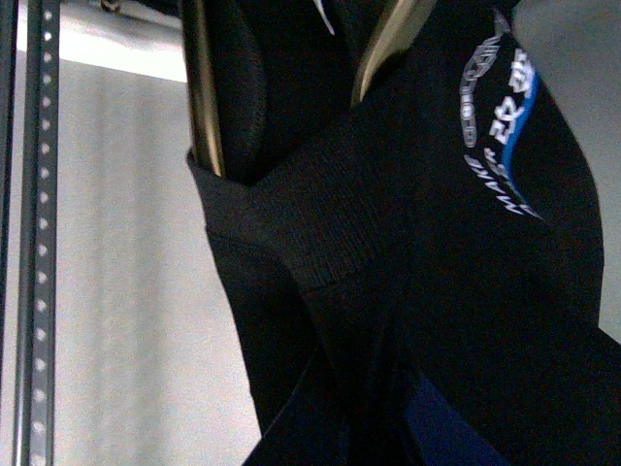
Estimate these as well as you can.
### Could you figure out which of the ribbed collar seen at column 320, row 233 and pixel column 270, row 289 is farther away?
Pixel column 270, row 289.

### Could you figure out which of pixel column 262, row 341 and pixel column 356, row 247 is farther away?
Pixel column 262, row 341.

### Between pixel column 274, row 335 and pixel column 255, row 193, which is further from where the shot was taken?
Pixel column 274, row 335.

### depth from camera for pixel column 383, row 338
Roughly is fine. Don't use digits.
Seven centimetres.

